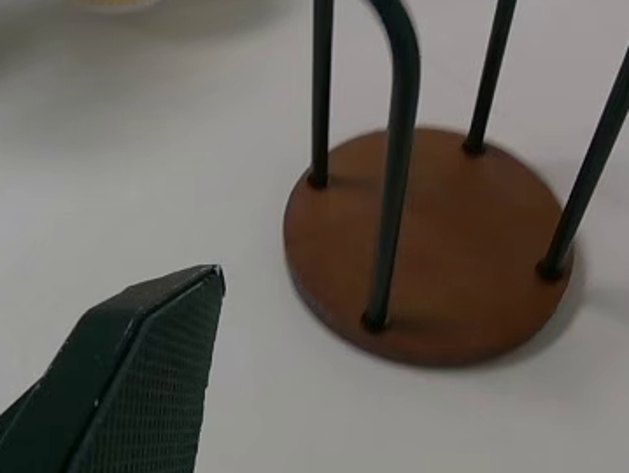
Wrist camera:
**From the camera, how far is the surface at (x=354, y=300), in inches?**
The camera sees the surface at (x=354, y=300) at a depth of 9.0 in.

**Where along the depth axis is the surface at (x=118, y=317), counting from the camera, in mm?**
From the viewpoint of this photo, the surface at (x=118, y=317) is 79 mm away.

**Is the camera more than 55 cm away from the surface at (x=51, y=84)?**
No.

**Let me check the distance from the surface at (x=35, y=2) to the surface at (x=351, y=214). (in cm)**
The actual distance between the surface at (x=35, y=2) and the surface at (x=351, y=214) is close to 20.6 cm.

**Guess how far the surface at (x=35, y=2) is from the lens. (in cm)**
The surface at (x=35, y=2) has a depth from the camera of 34.6 cm.

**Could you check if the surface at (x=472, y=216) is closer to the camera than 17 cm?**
No.

